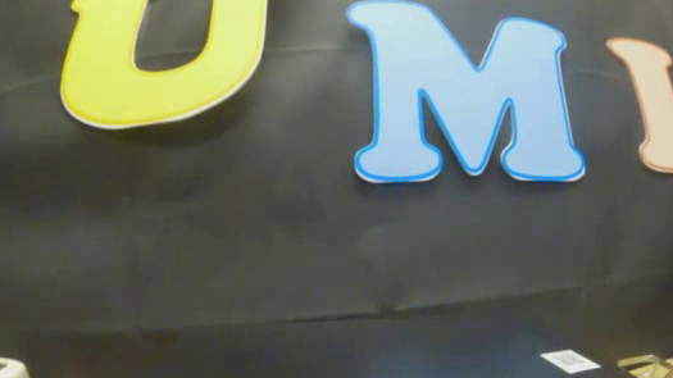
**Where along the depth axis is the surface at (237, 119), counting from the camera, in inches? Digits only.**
20.1

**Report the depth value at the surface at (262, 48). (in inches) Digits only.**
20.8

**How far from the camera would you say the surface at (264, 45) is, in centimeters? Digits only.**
53.6

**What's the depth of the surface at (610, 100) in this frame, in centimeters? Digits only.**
58.7

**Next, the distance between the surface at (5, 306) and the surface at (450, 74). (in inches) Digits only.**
29.4

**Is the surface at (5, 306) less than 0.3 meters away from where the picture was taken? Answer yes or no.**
no

